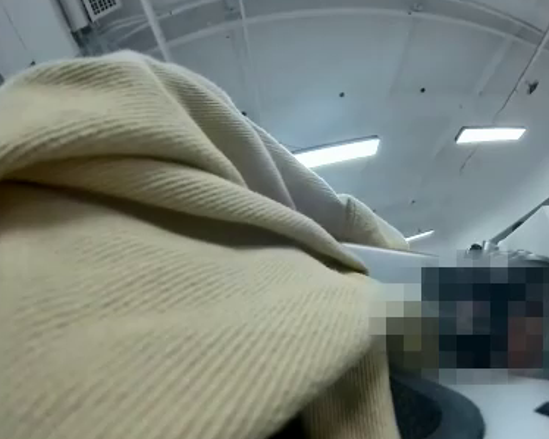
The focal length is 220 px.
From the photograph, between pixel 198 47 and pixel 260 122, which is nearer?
pixel 198 47

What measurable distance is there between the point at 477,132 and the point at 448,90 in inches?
30.86

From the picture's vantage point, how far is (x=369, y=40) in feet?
5.19

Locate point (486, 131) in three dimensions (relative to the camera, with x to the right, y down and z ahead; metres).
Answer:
(2.109, -0.980, 1.569)

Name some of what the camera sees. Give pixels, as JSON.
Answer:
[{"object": "garment", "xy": [157, 334]}]

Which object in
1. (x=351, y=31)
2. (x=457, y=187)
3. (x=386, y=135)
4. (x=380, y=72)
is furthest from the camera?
(x=457, y=187)

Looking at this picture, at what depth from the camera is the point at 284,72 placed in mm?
1853

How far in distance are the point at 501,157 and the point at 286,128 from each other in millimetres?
3392

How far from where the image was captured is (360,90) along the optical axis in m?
2.06

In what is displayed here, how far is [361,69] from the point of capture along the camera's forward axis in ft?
6.07

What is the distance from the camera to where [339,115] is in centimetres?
233.6

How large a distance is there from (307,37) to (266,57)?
0.38 meters

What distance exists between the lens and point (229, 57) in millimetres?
1673

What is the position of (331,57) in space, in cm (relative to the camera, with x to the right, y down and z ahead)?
(44.7, -148.1, 174.6)

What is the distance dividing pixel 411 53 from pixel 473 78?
1.01 meters

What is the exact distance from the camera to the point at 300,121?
2358 mm

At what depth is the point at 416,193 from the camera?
411.2 centimetres

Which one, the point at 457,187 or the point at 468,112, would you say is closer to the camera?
the point at 468,112
